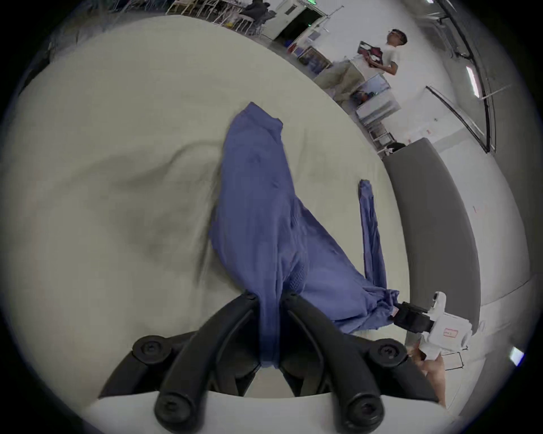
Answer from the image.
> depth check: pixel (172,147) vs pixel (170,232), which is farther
pixel (172,147)
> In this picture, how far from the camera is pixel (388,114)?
4255 mm
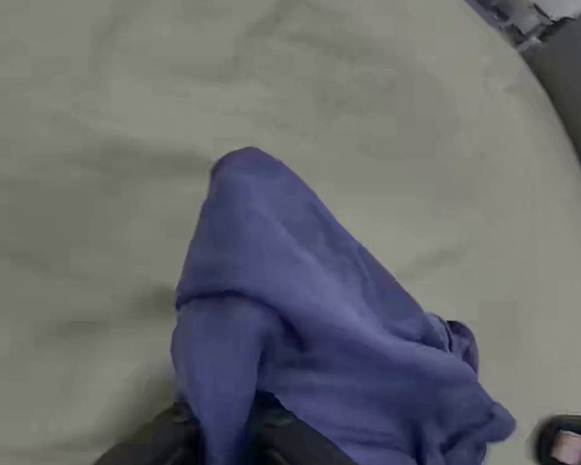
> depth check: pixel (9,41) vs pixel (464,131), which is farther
pixel (464,131)
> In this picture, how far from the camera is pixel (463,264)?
343 mm
